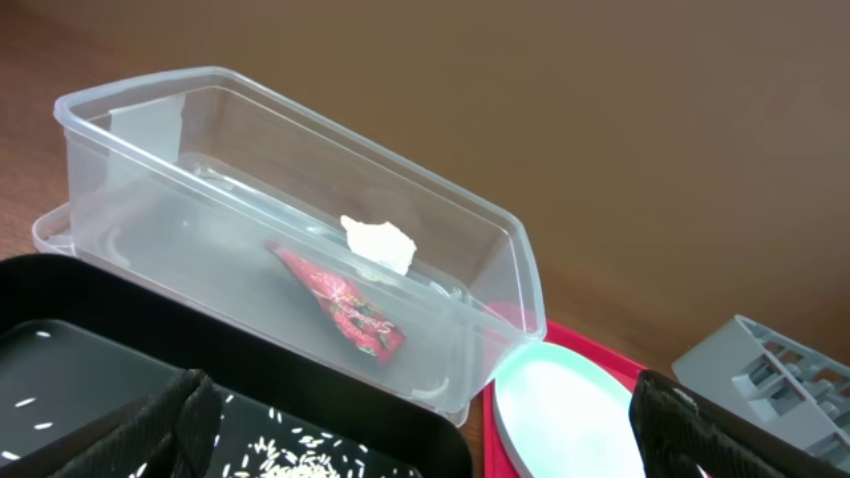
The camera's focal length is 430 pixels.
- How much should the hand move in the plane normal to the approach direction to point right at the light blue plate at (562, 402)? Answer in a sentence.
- The in-plane displacement from the gripper axis to the light blue plate at (562, 402) amounts to 4.8in right and 8.9in down.
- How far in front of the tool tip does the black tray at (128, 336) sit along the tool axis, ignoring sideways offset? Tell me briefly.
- Around 4.9in to go.
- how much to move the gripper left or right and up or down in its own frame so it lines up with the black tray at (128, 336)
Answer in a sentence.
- To line the gripper up with the black tray at (128, 336) in its own frame, it should move 6.7in left and 3.4in down.
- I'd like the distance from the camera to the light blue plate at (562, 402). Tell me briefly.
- Around 15.0in.
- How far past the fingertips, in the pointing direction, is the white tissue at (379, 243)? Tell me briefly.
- 10.5in ahead.
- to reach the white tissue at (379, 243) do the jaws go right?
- No
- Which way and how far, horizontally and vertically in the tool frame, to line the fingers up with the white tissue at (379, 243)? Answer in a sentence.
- Aligning the claw with the white tissue at (379, 243) in gripper coordinates takes 1.6in left and 3.8in down.
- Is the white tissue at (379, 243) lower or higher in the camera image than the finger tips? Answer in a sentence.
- The white tissue at (379, 243) is higher in the camera image.
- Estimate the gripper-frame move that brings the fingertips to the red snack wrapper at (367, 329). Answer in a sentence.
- It's 1.5in left, 4.1in down and 6.1in forward in the gripper's frame.
